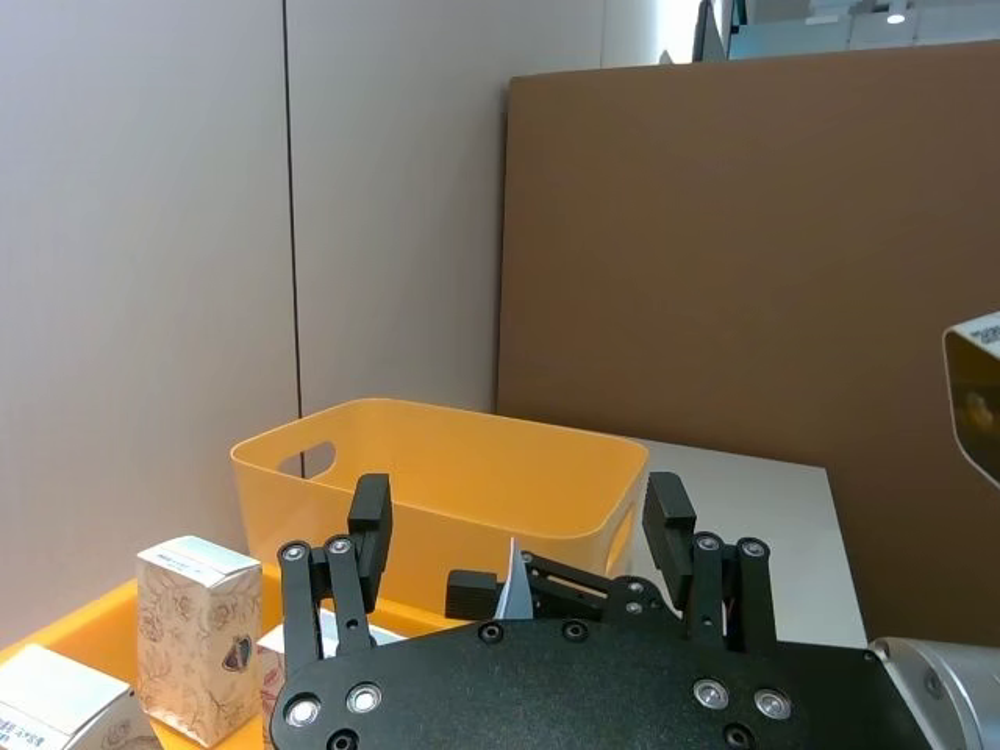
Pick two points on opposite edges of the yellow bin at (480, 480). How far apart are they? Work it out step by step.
Actual span ~ 29.8 cm
Edge pixels: (235, 476), (628, 541)
Apparent span = sqrt((628 - 235)**2 + (541 - 476)**2) = 398 px
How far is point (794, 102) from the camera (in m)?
0.73
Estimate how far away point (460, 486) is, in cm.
60.9
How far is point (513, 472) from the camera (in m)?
0.59
